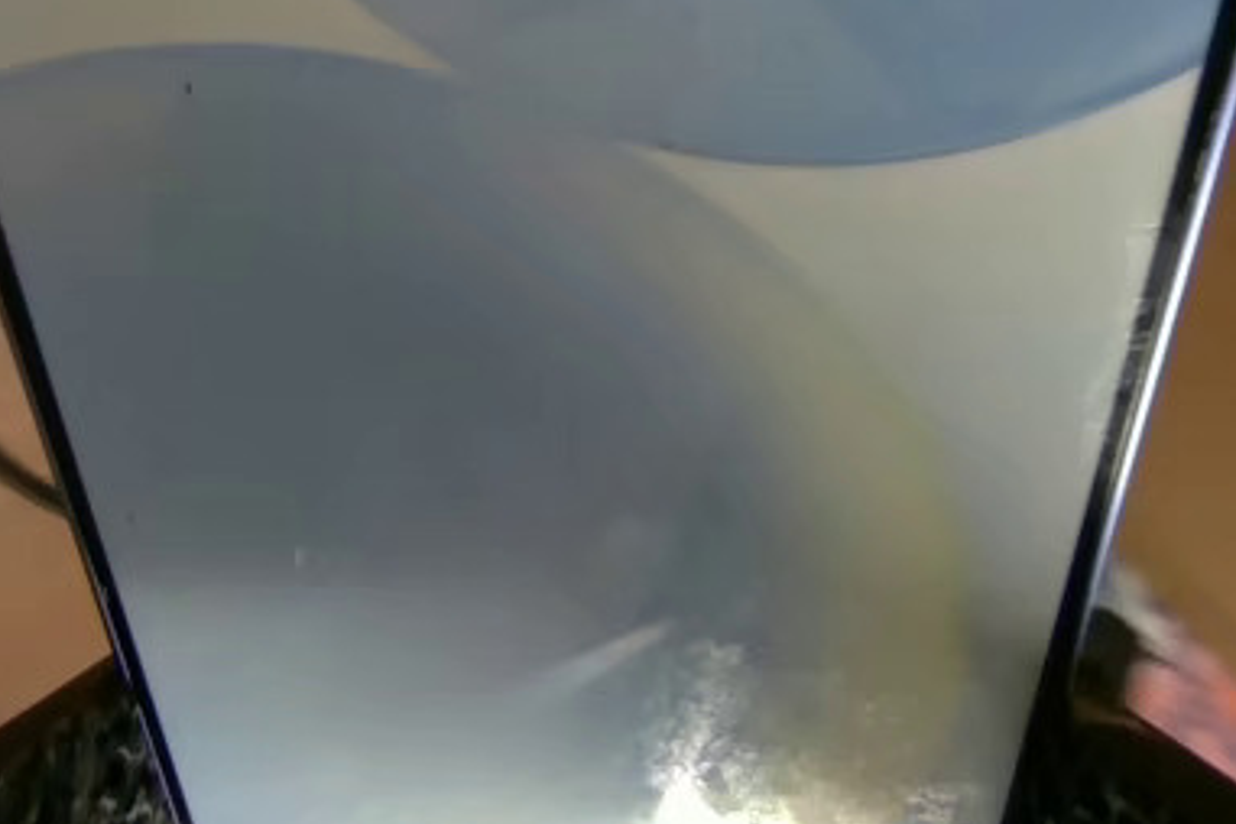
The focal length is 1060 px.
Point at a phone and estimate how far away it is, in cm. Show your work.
Location: (588, 124)
Opposite edges: (14, 340), (1163, 340)
Apparent span = 1163 − 14 = 1149 px
True span ≈ 7.9 cm
Depth = focal length × true span ÷ apparent span = 1060 × 7.9 ÷ 1149 = 7.3 cm
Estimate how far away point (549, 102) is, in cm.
6.6
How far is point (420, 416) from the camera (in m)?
0.077
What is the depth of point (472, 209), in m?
0.069
